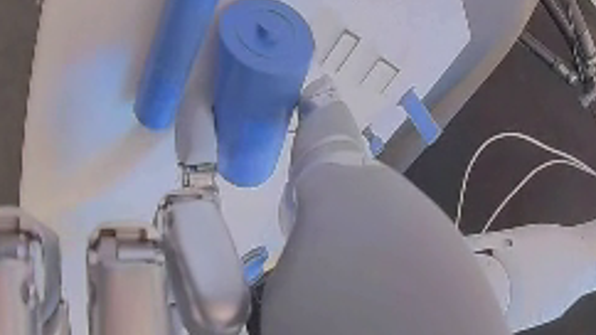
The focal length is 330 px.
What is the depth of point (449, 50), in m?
0.294
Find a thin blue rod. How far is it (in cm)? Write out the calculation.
Position in the image: (181, 30)
Endpoints: (157, 29), (202, 44)
Size in the image = sqrt((202 - 157)**2 + (44 - 29)**2) = 47 px
True size ~ 1.3 cm
Distance = focal length * true size / size in the image = 330 * 1.3 / 47 = 9.1 cm
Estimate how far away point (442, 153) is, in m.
0.719
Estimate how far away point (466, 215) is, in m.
0.723
